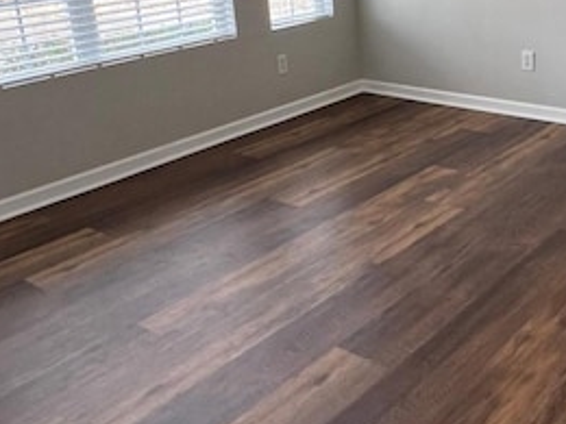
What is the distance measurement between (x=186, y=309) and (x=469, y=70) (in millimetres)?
2748

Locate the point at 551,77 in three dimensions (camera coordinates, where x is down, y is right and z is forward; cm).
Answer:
(-82, 165, 417)

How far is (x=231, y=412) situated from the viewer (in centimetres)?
219

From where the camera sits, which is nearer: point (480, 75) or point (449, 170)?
point (449, 170)

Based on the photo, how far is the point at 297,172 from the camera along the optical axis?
3893mm

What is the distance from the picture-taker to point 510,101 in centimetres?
445

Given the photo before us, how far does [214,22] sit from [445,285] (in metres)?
2.35

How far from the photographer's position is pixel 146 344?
8.44 feet

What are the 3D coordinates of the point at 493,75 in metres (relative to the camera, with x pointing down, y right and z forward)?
(-0.89, 1.36, 4.48)

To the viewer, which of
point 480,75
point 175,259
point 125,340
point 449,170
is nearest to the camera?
point 125,340

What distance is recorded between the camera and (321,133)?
448cm

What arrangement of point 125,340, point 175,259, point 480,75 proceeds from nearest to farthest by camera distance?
point 125,340 < point 175,259 < point 480,75

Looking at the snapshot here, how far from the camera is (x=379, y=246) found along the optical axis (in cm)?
300

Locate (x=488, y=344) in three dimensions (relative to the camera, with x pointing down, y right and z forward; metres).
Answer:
(0.42, 0.66, 2.29)

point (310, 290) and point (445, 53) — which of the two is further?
point (445, 53)

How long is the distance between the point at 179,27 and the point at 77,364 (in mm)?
2194

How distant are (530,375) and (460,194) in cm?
138

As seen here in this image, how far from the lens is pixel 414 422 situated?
6.63 feet

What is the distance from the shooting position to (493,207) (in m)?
3.20

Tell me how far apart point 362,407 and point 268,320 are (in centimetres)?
59

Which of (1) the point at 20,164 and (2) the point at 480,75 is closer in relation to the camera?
(1) the point at 20,164

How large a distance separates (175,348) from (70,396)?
1.07ft

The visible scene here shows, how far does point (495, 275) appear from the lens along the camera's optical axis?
2672 mm
